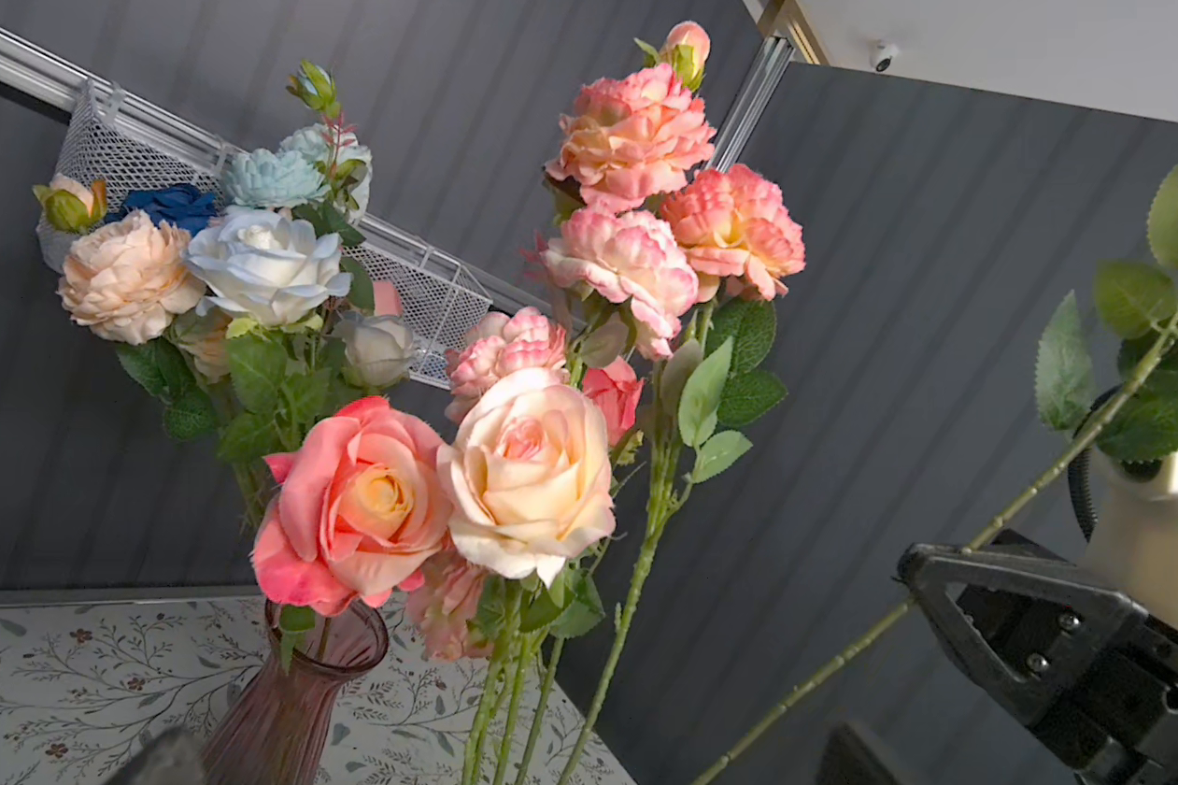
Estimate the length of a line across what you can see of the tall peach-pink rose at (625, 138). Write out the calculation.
Physical size ≈ 5.7 cm
Edge pixels: (599, 79), (650, 196)
Apparent size = √((650 - 599)² + (196 - 79)²) = 128 px
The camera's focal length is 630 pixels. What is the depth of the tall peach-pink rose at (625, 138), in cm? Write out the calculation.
Depth = focal length × physical size / apparent size = 630 × 5.7 / 128 = 28.1 cm
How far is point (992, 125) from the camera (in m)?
0.751
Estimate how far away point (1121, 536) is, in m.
0.284
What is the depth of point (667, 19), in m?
0.812
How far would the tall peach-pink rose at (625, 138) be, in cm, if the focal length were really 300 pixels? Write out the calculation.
Depth = focal length × physical size / apparent size = 300 × 5.7 / 128 = 13.4 cm
